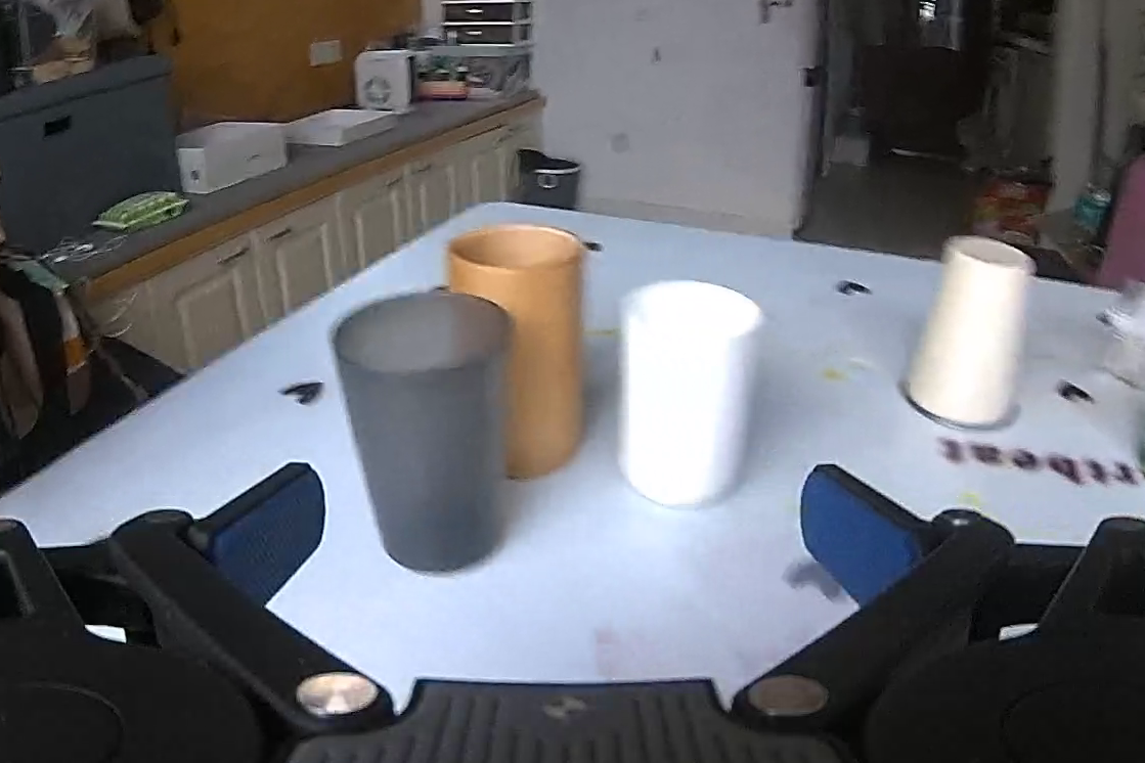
Prompt: Report the longest visible dimension of the upright white cup @ [687, 387]. [centimetres]
Response: 11 centimetres, roughly.

Prompt: longest dimension the grey cup @ [426, 428]
[centimetres]
Response: Somewhere around 13 centimetres.

Prompt: I'm trying to figure out if the upright white cup @ [687, 387] or the grey cup @ [426, 428] is closer to the camera. Which?
Response: The grey cup is closer.

Prompt: To grasp the upright white cup @ [687, 387], what opening width is needed, in centimetres?
Response: roughly 6 centimetres

Prompt: is the grey cup @ [426, 428] thinner than 8.3 centimetres across
Response: Yes.

Prompt: The upright white cup @ [687, 387] and the grey cup @ [426, 428]: distance, in centimetres?
Response: Straight line: 12 centimetres.

